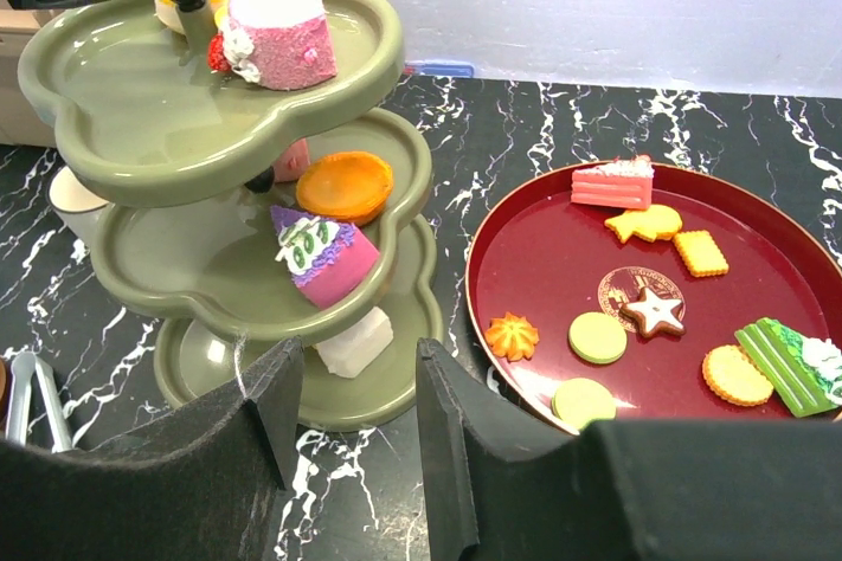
In which lateral direction, left or right, does the dark-red plate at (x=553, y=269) sit relative to the gripper?
right

Is the dark-red plate beyond where the jaws end up after a 550 mm advance along their pointing direction?
no

